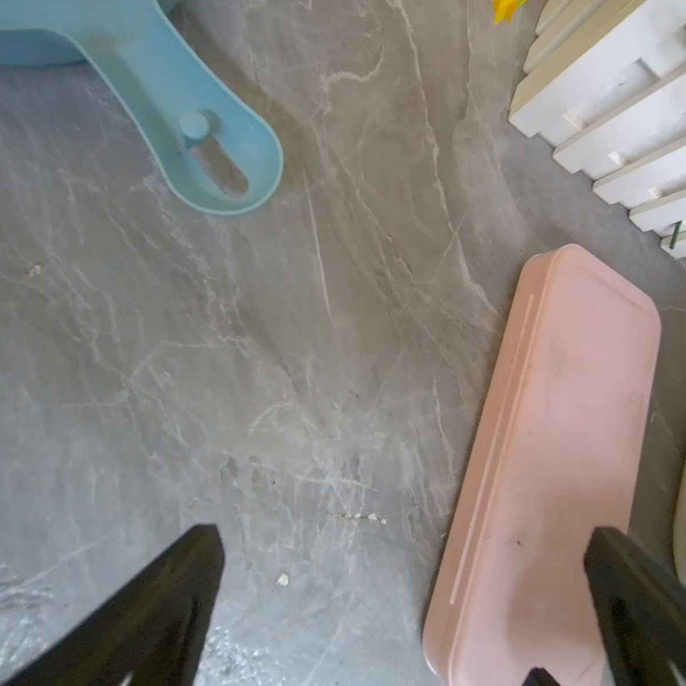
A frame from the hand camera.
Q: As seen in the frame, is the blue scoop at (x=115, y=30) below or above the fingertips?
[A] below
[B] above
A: B
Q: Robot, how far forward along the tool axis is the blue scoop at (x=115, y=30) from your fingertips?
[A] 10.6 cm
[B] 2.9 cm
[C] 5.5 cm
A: A
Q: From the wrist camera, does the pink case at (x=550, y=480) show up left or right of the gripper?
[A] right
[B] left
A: A
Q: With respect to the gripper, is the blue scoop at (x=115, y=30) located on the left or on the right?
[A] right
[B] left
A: B
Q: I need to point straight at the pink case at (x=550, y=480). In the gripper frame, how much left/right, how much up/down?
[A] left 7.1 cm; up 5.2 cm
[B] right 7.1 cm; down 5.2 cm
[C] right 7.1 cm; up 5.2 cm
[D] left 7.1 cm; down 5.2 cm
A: B
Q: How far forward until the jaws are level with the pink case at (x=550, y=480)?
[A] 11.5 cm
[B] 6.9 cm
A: B
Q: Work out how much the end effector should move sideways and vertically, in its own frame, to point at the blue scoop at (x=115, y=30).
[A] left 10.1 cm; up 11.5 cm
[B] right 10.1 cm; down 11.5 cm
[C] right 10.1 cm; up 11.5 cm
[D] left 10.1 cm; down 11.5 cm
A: A
